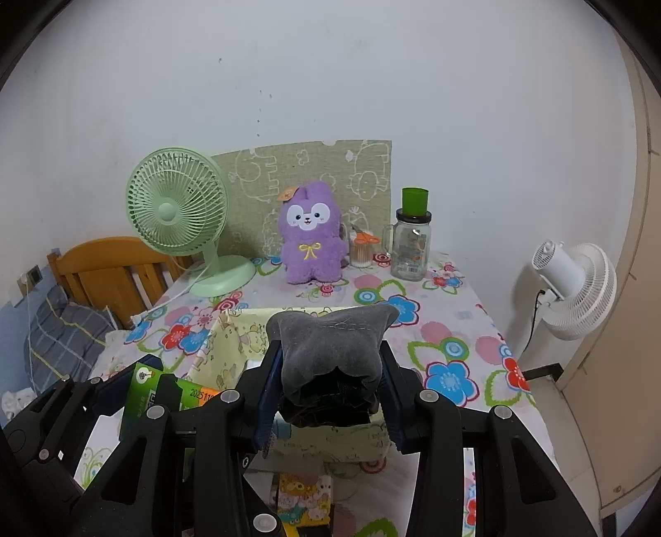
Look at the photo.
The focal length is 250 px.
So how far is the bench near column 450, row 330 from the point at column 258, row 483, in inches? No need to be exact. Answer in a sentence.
Between the bench near column 450, row 330 and the point at column 258, row 483, the distance is 14in.
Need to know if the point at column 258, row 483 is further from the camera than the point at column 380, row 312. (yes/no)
yes
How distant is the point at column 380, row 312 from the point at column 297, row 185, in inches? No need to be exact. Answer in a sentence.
A string stretched from the point at column 297, row 185 to the point at column 380, row 312 would measure 20in.
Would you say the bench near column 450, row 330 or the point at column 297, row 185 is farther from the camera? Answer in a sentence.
Given the bench near column 450, row 330 and the point at column 297, row 185, the farther one from the lens is the point at column 297, row 185.
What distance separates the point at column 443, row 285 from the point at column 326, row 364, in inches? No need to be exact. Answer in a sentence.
The point at column 443, row 285 and the point at column 326, row 364 are 18in apart.
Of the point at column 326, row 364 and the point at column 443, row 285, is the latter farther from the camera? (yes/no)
yes
